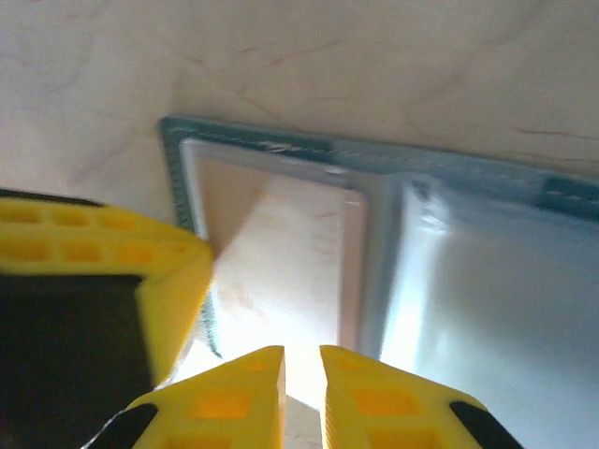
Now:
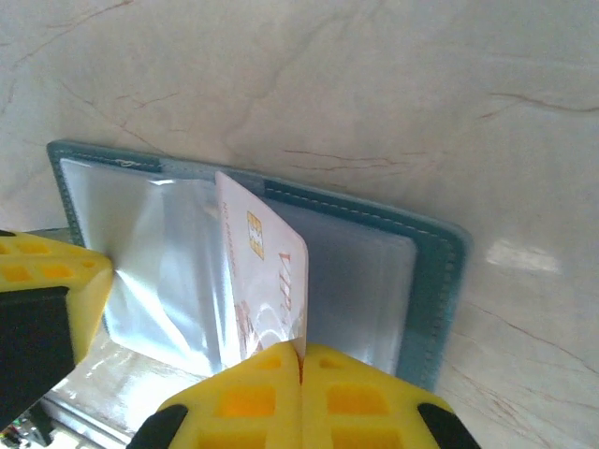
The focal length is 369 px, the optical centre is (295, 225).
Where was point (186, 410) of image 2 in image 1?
on the gripper
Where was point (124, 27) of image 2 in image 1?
out of view
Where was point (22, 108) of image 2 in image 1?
[102, 71]
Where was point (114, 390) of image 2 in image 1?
hidden
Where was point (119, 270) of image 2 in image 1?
[214, 276]
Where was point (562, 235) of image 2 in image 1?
out of view
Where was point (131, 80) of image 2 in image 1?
[264, 26]
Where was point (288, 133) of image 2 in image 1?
[531, 102]
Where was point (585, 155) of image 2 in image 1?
out of view
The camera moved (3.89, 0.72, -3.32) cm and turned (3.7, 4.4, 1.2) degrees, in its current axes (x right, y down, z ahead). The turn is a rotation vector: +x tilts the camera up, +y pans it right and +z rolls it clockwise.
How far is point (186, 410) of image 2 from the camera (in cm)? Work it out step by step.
Same point in image 1: it moves with the camera, so can't triangulate
Depth: about 6.2 cm
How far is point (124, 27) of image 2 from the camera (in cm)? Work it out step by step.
Same point in image 1: out of view, so can't triangulate
Depth: about 11.1 cm
